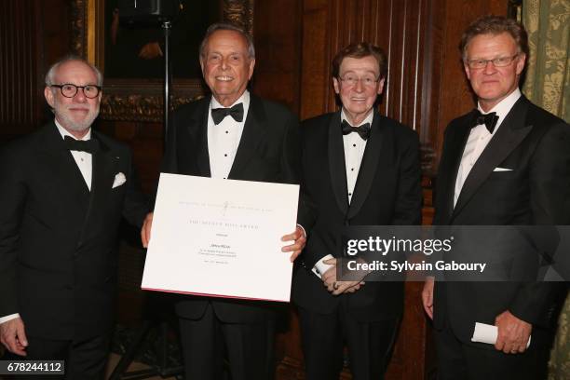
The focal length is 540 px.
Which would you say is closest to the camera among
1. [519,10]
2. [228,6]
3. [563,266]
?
[563,266]

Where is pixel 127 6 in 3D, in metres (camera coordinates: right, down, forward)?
(-0.99, -1.15, 3.42)

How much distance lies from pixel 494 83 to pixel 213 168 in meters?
1.33

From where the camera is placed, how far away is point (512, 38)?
7.98ft

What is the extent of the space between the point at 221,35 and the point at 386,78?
126 centimetres

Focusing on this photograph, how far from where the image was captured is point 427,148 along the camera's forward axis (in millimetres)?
3400

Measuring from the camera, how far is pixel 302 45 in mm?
3707

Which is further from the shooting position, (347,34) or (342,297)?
(347,34)

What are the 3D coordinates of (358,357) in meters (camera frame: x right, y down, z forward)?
(0.37, 0.84, 2.72)

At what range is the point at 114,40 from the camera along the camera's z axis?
4.66 metres

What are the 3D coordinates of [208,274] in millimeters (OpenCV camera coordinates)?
(-331, 363, 2342)

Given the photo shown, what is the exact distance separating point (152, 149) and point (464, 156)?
2830 millimetres

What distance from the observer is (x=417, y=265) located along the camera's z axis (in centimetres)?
336

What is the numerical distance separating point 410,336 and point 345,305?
94cm

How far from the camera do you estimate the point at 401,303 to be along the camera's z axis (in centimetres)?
285

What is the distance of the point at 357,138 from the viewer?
284 centimetres

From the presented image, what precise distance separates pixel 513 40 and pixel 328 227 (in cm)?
122

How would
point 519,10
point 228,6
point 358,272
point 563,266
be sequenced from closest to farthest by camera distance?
point 563,266
point 358,272
point 519,10
point 228,6

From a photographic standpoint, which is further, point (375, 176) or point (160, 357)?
point (160, 357)

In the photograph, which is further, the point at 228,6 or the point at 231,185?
the point at 228,6

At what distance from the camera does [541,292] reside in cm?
223

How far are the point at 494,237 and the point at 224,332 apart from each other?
130 cm

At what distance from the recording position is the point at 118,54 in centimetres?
463
